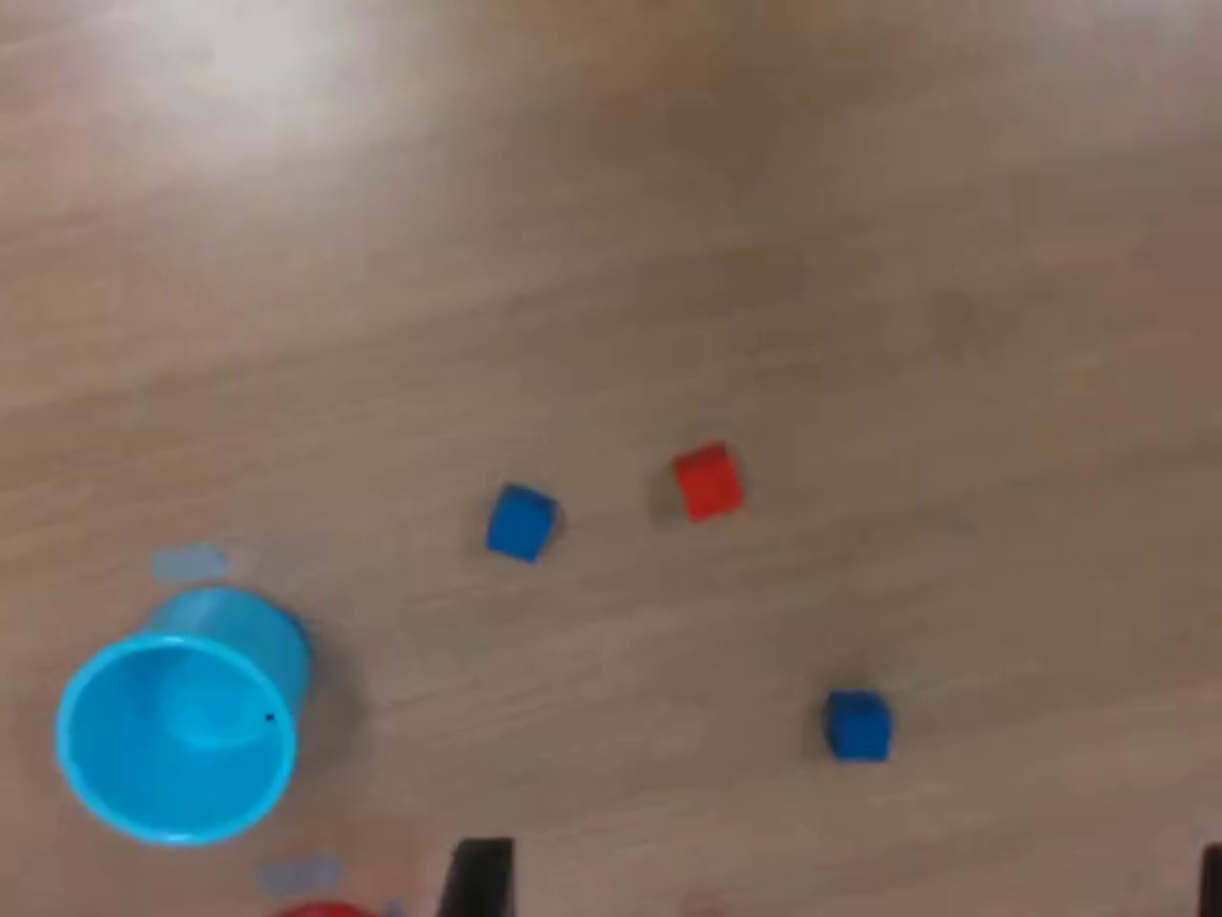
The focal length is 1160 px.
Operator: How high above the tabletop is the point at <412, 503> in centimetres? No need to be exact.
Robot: 0
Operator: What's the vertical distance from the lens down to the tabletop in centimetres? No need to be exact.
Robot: 53
